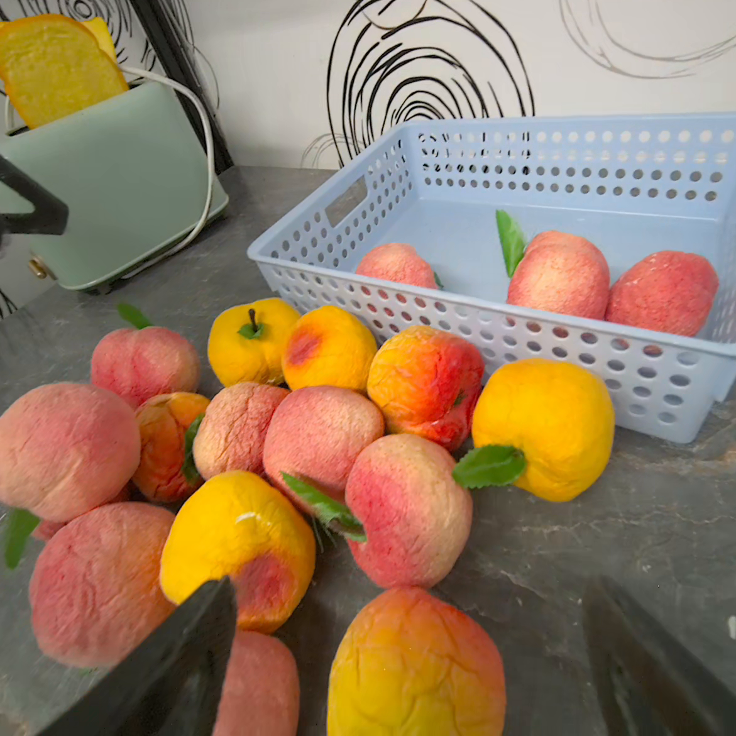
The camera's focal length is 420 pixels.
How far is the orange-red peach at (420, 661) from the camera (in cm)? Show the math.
Physical size: about 6.3 cm
Endpoints: (334, 661), (502, 661)
Size in the image = 502 - 334 = 168 px
Distance = focal length * physical size / size in the image = 420 * 6.3 / 168 = 15.8 cm
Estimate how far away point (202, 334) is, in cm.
42.4
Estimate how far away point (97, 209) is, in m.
0.485
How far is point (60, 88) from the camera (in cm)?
44.7
